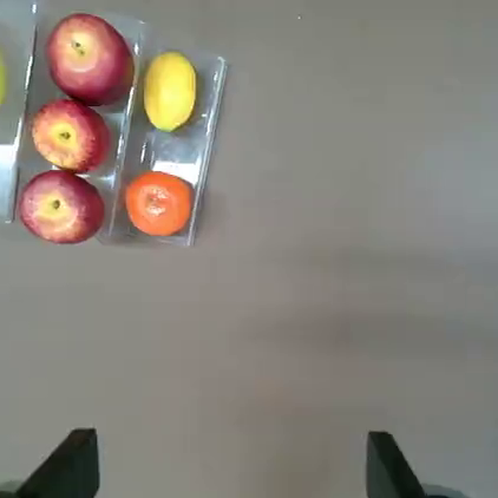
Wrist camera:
how to center the jaws on the lemon? left or right, up or down, how much
1) left: 9 centimetres / down: 24 centimetres 2) right: 9 centimetres / down: 24 centimetres 3) left: 9 centimetres / up: 24 centimetres 4) right: 9 centimetres / up: 24 centimetres
Answer:
3
Determine if the end effector, advanced 15 centimetres along its pointing direction, would still be short of the lemon.
1) No 2) Yes
Answer:
2
